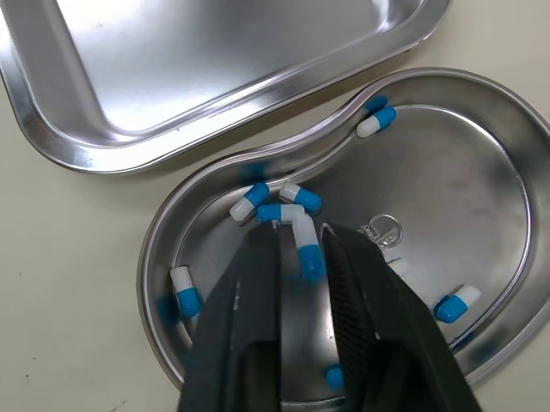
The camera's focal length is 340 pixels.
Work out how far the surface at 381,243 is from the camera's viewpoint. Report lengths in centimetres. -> About 14.5 cm.
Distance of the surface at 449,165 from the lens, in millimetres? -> The camera is 152 mm from the surface at 449,165.
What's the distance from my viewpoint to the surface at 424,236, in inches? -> Its depth is about 5.7 in.
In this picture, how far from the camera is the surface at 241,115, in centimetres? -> It's 14.0 cm away.
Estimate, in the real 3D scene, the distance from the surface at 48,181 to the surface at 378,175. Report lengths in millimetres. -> My estimate is 153 mm.
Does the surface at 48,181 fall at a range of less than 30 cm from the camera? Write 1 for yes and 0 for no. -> 1
